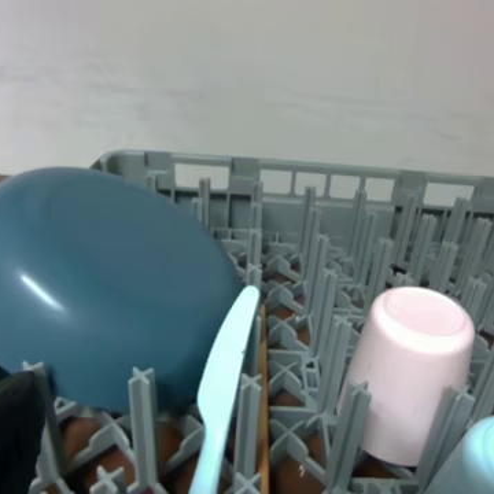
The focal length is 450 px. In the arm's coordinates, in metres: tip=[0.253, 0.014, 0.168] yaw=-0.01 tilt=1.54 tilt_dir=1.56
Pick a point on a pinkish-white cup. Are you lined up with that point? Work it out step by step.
Pinkish-white cup: pixel (410, 358)
Where the gripper would land if it went straight down: below the picture
Offset right in the picture ~ 0.078 m
Offset up in the picture ~ 0.114 m
Picture right, in the arm's axes = (cos(yaw), sin(yaw)) = (cos(-0.01), sin(-0.01)) = (1.000, -0.010)
Picture up, in the arm's axes = (-sin(yaw), cos(yaw)) = (0.010, 1.000)
Move = offset right * picture right + offset up * picture up = 0.078 * (1.000, -0.010) + 0.114 * (0.010, 1.000) = (0.079, 0.113) m
Goal = tip + move = (0.253, 0.014) + (0.079, 0.113) = (0.332, 0.127) m
Length of the move = sqrt(0.079**2 + 0.113**2) = 0.138 m
Lined up (within 0.02 m)? 0.138 >= 0.02, so no
